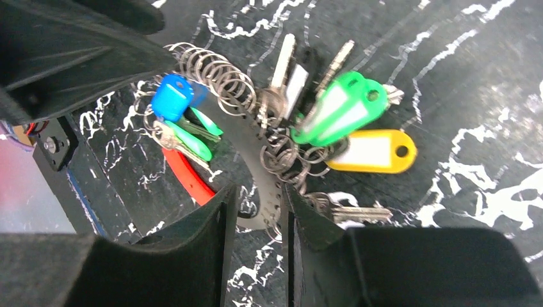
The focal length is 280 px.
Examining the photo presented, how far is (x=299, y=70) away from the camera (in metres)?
0.151

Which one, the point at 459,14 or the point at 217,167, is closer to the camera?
the point at 459,14

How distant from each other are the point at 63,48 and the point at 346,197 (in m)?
0.165

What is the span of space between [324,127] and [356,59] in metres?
0.040

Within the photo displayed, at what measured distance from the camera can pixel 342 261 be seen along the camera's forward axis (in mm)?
44

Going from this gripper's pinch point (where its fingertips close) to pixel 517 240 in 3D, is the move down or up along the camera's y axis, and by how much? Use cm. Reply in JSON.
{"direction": "down", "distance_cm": 2.1}

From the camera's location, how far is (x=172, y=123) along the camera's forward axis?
204mm

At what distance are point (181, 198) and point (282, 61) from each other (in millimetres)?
146

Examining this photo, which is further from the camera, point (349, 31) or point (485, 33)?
point (349, 31)

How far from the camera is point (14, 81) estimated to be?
0.123 m

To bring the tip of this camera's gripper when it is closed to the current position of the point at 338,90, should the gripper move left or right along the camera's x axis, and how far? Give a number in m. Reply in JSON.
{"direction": "right", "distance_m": 0.042}

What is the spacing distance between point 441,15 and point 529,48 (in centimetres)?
3.6

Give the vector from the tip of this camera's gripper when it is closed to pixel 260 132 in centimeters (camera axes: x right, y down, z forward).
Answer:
(0.0, -3.3, 2.6)

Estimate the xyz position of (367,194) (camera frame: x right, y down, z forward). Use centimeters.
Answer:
(5.4, 2.2, 15.7)

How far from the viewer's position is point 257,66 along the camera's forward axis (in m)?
0.173

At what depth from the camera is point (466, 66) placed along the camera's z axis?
0.122 m

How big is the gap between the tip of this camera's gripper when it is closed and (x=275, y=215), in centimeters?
4.8

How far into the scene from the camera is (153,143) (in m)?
0.239

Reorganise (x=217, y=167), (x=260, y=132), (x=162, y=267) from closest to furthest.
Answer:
1. (x=162, y=267)
2. (x=260, y=132)
3. (x=217, y=167)

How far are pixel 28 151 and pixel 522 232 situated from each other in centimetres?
51.7

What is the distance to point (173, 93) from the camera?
0.186m

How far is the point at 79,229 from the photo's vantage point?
0.348 m

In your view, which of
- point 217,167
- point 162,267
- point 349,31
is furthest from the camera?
point 217,167

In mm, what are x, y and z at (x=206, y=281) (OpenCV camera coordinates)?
(-20, 39, 86)

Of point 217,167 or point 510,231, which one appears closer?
point 510,231

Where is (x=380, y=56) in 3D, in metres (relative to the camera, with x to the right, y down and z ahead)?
(0.054, -0.050, 0.138)

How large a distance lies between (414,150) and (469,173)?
0.087ft
